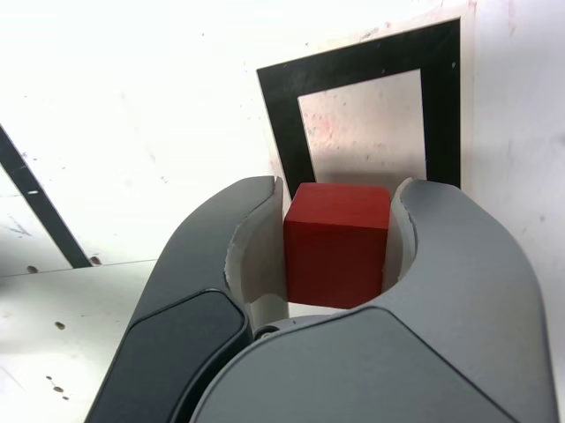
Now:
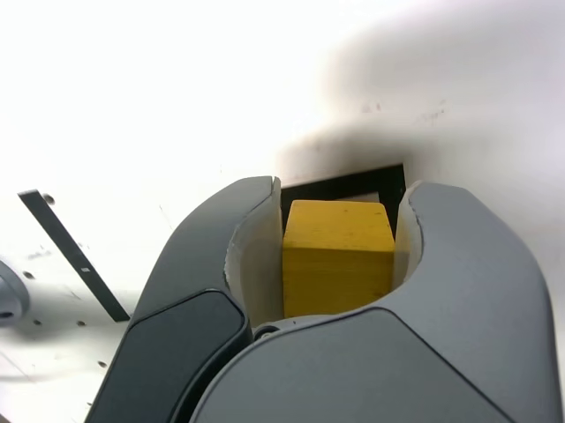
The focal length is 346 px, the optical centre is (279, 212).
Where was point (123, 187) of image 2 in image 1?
[73, 63]
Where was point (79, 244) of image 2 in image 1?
[24, 154]
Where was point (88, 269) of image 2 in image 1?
[36, 191]
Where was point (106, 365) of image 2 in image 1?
[65, 327]
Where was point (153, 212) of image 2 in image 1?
[113, 104]
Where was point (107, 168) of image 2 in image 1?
[51, 33]
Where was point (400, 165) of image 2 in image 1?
[455, 20]
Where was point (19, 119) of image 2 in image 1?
out of view
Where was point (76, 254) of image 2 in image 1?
[20, 169]
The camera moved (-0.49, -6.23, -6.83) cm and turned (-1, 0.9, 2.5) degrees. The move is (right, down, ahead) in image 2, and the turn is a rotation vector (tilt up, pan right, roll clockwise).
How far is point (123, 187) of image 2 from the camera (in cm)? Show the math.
In image 1: (73, 63)
Lens distortion: small
With the camera's turn undone = (73, 63) rotated by (1, -0.9, -2.5) degrees = (57, 64)
Disparity in y = 64 − 187 = -123 px
Pixels from centre = 64 − 212 = -148 px
Depth = (focal length × move down − pixels from centre × move ahead) ÷ disparity = (346 × (-6.23) − (-148) × (-6.83)) ÷ (-123) = (-2155.58 − 1010.84) ÷ (-123) = -3166.42 ÷ (-123) = 25.7 cm
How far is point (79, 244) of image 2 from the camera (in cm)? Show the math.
In image 1: (24, 154)
Lens distortion: small
With the camera's turn undone = (24, 154) rotated by (1, -0.9, -2.5) degrees = (12, 159)
Disparity in y = 159 − 244 = -85 px
Pixels from centre = 159 − 212 = -53 px
Depth = (focal length × move down − pixels from centre × move ahead) ÷ disparity = (346 × (-6.23) − (-53) × (-6.83)) ÷ (-85) = (-2155.58 − 361.99) ÷ (-85) = -2517.57 ÷ (-85) = 29.6 cm
